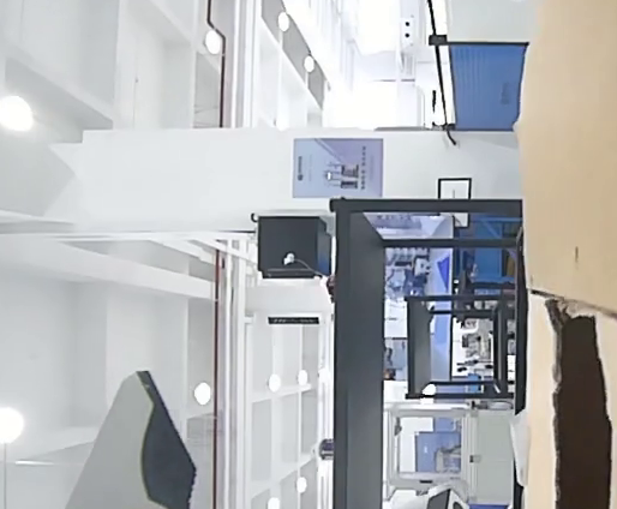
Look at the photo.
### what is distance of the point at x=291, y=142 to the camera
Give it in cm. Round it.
428 cm

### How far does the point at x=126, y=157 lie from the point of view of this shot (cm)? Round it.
470 cm

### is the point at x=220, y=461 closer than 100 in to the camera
no

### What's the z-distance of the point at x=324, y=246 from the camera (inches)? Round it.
169 in

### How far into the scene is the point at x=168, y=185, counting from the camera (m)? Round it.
4.60 m

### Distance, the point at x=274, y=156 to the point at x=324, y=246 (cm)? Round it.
71 cm

